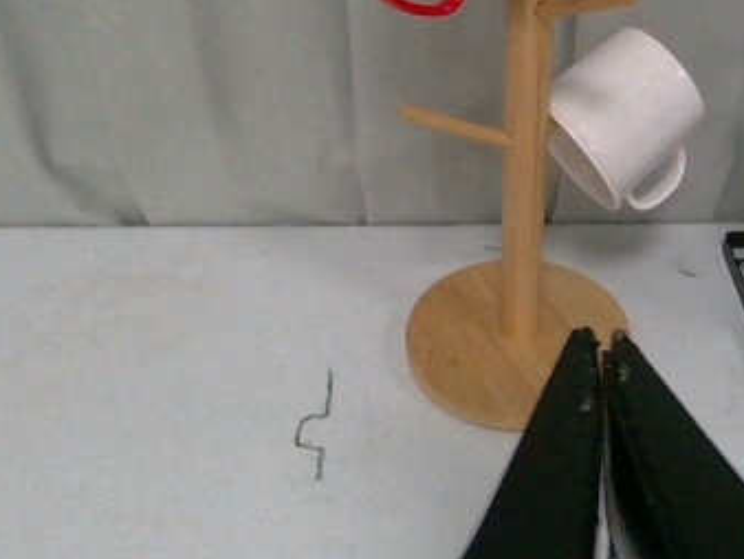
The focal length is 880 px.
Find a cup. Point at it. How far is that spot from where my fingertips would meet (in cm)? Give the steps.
Where the fingertips would meet: pixel (580, 337), depth ≈ 10.2 cm
Cup: pixel (626, 106), depth ≈ 42.3 cm
Ahead = object depth − fingertip depth = 42.3 − 10.2 = 32.1 cm
Right of the fingertips ≈ 5.0 cm
Down from the fingertips ≈ -4.3 cm
Distance = √(ahead² + right² + down²) = √(32.1² + 5.0² + (-4.3)²) = 32.8 cm
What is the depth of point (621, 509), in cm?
8.4
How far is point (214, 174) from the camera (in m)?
0.55
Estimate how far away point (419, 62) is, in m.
0.49
